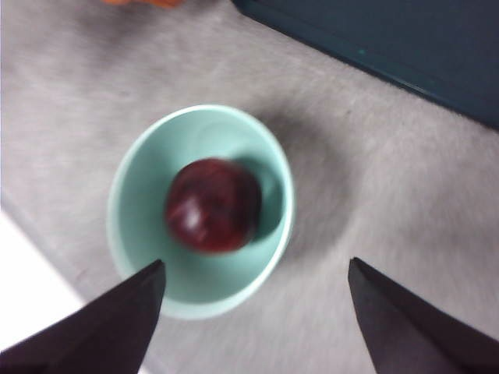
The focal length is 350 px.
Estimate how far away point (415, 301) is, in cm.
8.9
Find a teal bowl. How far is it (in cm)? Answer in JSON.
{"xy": [207, 284], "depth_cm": 21.6}
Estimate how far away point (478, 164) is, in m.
0.202
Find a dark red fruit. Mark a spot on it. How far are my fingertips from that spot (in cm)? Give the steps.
Where the fingertips would meet: at (258, 270), depth ≈ 12.3 cm
Dark red fruit: at (214, 202), depth ≈ 20.0 cm
Forward = object depth − fingertip depth = 20.0 − 12.3 = 7.7 cm
Right of the fingertips ≈ -2.5 cm
Down from the fingertips ≈ -2.0 cm
Distance = √(forward² + right² + down²) = √(7.7² + (-2.5)² + (-2.0)²) = 8.3 cm
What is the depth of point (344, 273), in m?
0.220
